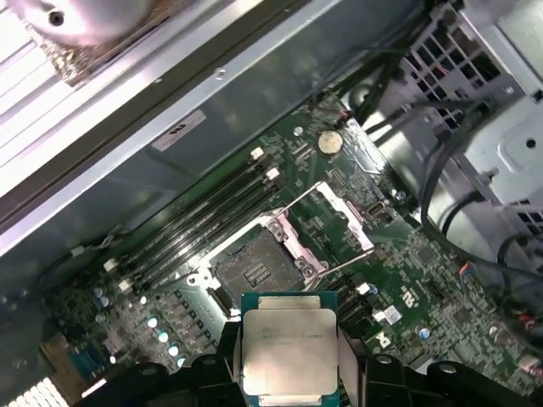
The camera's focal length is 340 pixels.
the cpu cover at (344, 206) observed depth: 11 in
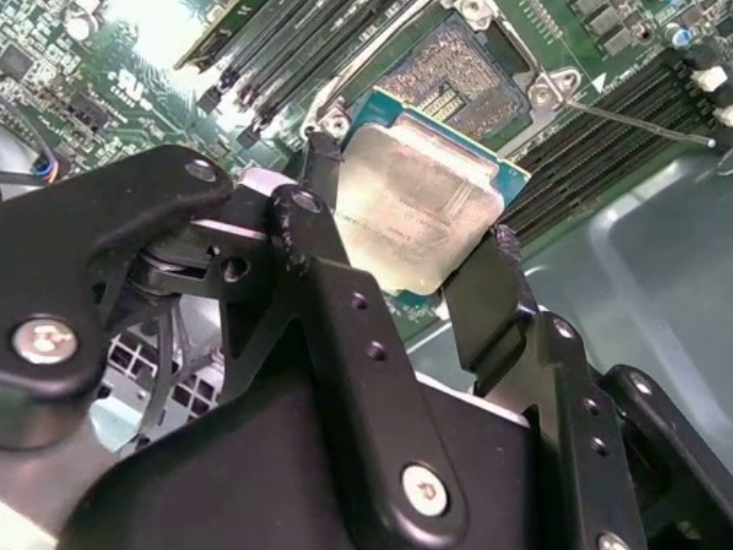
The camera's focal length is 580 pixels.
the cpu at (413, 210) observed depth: 6 in
